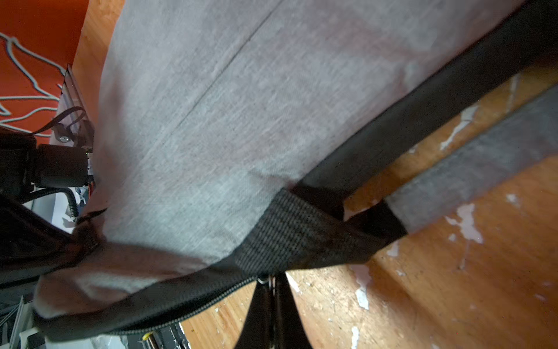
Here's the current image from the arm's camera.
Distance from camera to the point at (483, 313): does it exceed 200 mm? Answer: No
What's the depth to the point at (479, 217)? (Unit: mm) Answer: The point at (479, 217) sits about 91 mm away.
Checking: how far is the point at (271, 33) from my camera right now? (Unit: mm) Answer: The camera is 91 mm from the point at (271, 33).
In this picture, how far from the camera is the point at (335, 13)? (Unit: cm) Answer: I'd estimate 7.9 cm.
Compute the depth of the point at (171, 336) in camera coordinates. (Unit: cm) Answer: 20.5 cm from the camera.
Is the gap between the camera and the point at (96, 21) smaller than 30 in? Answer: Yes
